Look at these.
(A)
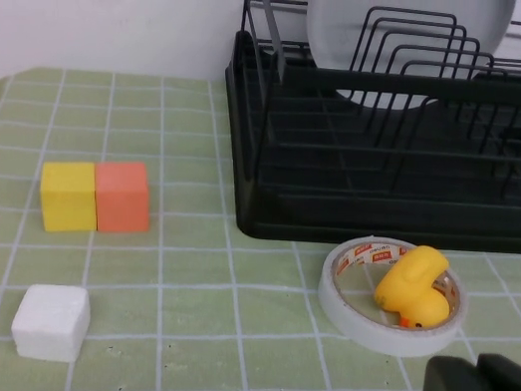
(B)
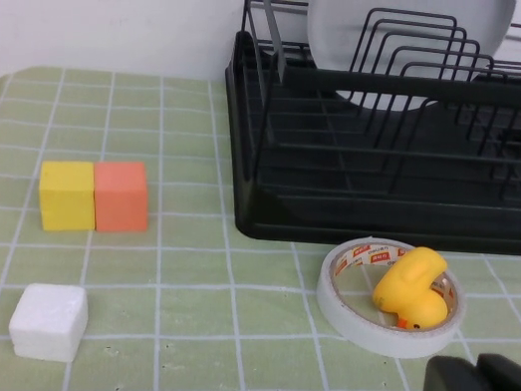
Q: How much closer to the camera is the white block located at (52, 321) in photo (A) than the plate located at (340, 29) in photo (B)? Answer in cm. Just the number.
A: 27.1
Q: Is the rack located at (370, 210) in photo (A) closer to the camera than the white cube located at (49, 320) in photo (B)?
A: no
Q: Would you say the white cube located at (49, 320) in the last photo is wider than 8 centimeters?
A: no
